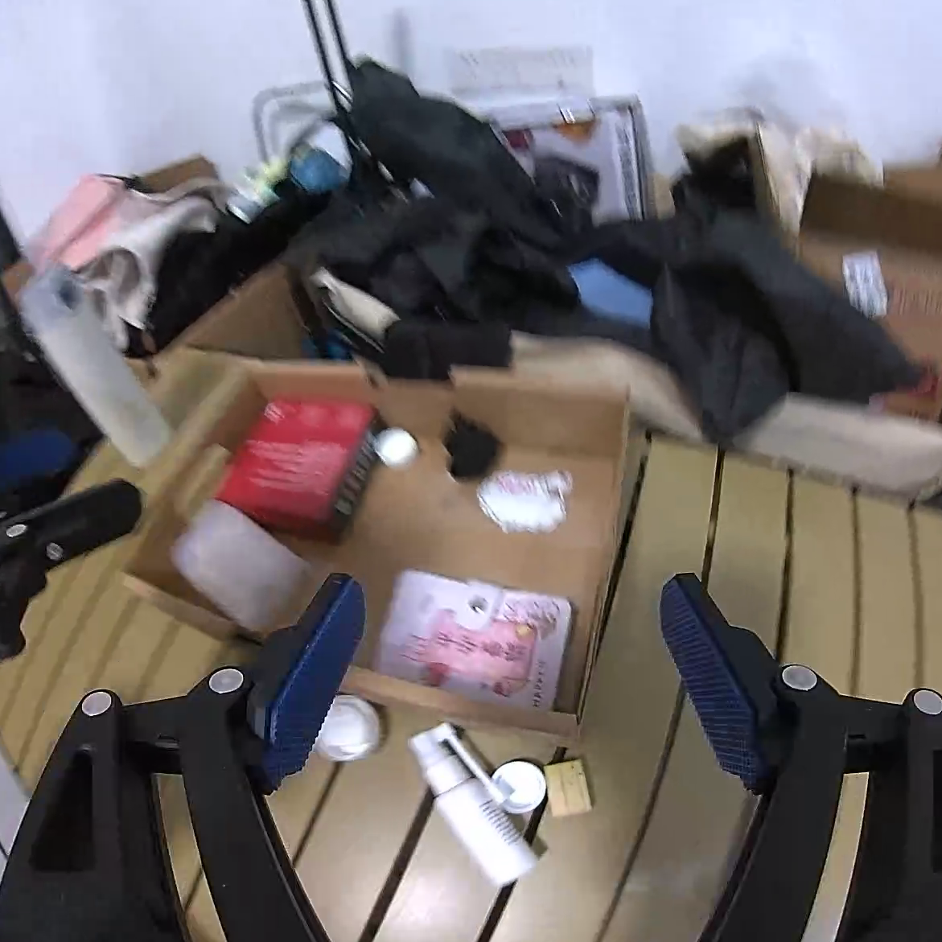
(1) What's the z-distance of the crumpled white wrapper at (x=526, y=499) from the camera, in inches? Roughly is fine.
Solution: 13 inches from the camera.
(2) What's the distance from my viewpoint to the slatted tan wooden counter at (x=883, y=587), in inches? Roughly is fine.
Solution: I'd estimate 10 inches.
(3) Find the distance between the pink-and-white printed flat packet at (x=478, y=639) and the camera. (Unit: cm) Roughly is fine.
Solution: The pink-and-white printed flat packet at (x=478, y=639) sits about 26 centimetres away.
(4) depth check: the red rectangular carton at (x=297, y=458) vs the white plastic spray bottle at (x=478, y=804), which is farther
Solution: The red rectangular carton is further.
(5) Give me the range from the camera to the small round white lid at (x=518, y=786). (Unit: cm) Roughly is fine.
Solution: Maybe 22 centimetres.
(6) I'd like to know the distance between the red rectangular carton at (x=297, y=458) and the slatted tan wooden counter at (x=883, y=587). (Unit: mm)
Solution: I'd say 433 millimetres.
